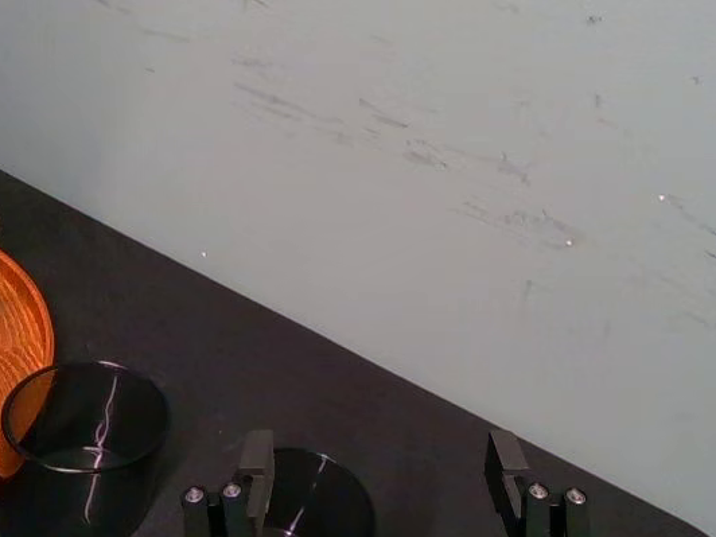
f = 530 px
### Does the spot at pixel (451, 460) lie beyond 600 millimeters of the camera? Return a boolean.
False

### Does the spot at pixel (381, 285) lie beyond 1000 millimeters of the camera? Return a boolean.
False

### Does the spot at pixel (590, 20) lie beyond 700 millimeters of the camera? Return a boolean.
False

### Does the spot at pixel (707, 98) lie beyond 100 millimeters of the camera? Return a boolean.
True

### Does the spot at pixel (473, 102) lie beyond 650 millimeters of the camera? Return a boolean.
False

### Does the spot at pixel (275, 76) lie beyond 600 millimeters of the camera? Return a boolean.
False

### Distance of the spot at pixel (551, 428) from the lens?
The camera depth at the spot at pixel (551, 428) is 413 millimeters.

